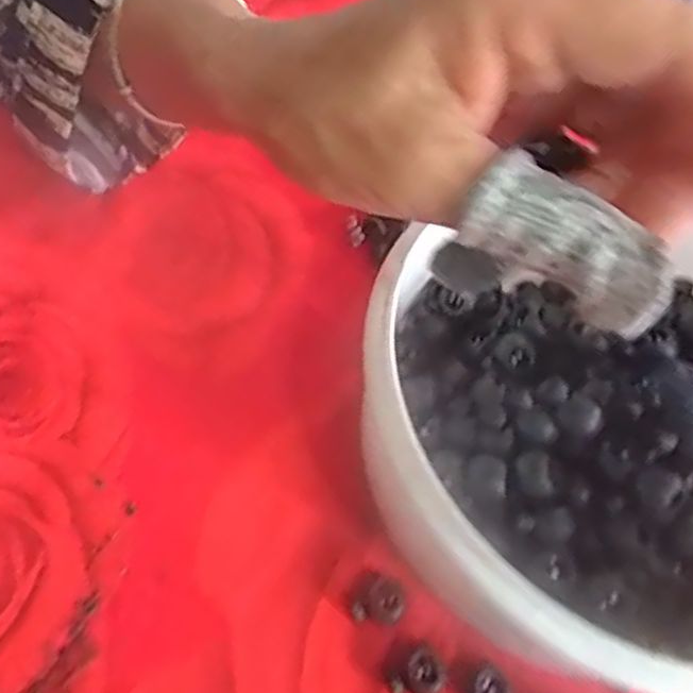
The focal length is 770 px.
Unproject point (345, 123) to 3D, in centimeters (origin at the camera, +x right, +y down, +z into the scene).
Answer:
(0.0, -5.3, 17.7)

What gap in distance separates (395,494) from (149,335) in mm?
112

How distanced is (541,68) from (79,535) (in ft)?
0.681

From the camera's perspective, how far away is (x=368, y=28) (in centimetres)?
17.0

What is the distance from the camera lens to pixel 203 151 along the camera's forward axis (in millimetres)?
342

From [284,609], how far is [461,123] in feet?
0.570

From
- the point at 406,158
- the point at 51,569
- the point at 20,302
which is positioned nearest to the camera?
the point at 406,158

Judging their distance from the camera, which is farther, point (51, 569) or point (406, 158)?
point (51, 569)

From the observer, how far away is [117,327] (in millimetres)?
301

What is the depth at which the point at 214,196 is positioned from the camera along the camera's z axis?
336mm

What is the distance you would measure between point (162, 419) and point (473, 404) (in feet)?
0.368

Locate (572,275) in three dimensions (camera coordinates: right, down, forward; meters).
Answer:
(0.048, -0.016, 0.173)

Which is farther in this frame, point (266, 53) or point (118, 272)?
point (118, 272)

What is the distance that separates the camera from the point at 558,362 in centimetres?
28.7

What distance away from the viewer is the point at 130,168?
1.071 feet

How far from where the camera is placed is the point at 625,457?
266mm

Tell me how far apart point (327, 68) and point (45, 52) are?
0.153 m

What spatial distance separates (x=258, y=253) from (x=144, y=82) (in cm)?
9.5

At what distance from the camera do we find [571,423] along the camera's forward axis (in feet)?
0.872

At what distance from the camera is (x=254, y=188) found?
1.116 feet

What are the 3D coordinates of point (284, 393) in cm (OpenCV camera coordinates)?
(-2.5, 1.7, 30.1)

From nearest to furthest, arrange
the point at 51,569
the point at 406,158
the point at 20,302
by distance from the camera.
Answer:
the point at 406,158 → the point at 51,569 → the point at 20,302

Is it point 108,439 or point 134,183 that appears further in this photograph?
point 134,183
